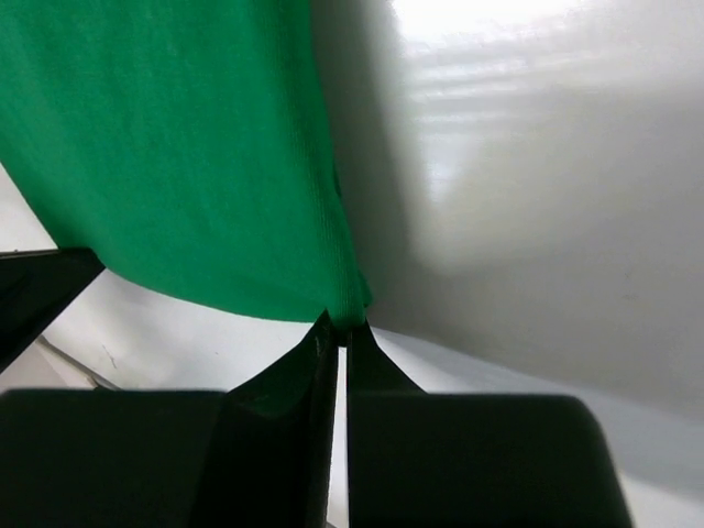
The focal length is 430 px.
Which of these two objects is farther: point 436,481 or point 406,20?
point 406,20

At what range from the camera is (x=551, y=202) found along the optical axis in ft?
0.30

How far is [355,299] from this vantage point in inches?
5.00

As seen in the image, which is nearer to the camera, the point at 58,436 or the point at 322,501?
the point at 58,436

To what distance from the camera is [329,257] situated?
0.393 ft

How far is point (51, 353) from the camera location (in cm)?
62.1

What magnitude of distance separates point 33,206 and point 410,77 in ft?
0.81

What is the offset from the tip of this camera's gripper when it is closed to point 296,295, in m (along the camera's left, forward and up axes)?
(0.017, 0.001, 0.007)

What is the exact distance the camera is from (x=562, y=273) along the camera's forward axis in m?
0.10

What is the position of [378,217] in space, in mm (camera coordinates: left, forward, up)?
(-5, 120, 12)

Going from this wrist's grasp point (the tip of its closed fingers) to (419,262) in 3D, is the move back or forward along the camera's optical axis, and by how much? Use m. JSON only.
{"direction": "back", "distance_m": 0.028}

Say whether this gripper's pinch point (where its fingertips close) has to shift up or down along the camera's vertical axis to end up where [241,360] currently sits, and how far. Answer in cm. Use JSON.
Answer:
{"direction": "down", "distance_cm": 3.6}

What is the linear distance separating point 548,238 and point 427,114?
38 mm

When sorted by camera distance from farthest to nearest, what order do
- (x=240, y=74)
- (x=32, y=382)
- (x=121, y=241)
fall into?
(x=32, y=382) > (x=121, y=241) > (x=240, y=74)

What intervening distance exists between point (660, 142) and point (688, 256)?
2.4 cm

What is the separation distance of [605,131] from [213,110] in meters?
0.09

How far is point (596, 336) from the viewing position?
103 mm

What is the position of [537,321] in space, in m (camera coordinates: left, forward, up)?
(-0.045, 0.110, -0.016)

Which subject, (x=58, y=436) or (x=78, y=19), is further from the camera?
(x=78, y=19)

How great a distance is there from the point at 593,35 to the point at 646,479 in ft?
0.39

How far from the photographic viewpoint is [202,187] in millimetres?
138

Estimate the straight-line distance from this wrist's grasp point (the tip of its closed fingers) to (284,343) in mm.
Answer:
59

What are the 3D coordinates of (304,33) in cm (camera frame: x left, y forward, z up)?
(1.2, 9.2, 4.9)

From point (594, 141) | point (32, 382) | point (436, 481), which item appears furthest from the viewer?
point (32, 382)

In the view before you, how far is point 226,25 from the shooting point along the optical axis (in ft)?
0.31

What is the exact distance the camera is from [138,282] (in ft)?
0.77
